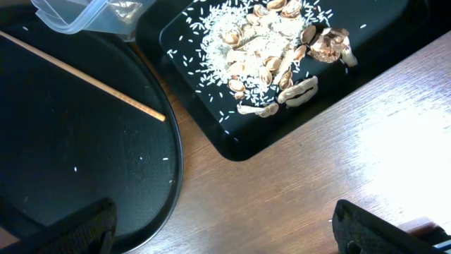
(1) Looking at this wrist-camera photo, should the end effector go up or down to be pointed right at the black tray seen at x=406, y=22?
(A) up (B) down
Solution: (A)
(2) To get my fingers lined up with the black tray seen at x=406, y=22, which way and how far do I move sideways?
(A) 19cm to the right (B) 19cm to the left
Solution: (A)
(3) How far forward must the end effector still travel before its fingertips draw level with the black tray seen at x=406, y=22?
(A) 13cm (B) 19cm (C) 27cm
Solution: (B)
